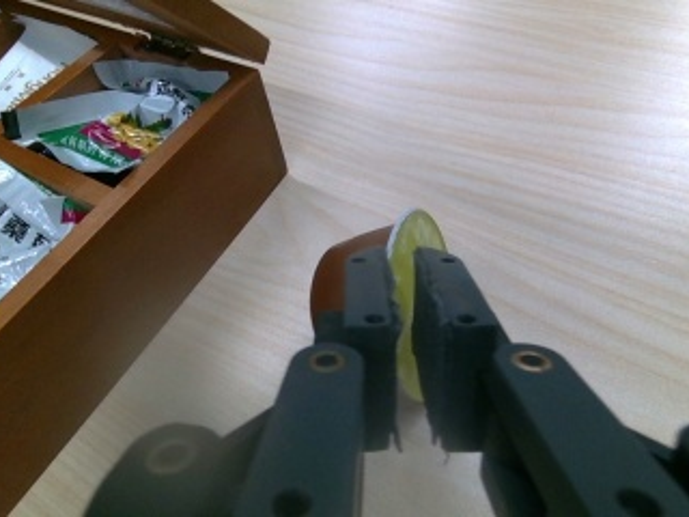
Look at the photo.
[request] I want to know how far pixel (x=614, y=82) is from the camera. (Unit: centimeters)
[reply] 21.0 cm
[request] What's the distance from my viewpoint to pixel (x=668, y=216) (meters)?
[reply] 0.169 m
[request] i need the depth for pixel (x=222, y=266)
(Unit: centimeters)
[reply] 18.3 cm
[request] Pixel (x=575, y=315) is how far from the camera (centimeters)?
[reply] 15.4 cm
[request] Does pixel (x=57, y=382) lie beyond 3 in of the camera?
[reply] yes
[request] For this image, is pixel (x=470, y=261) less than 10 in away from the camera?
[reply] yes
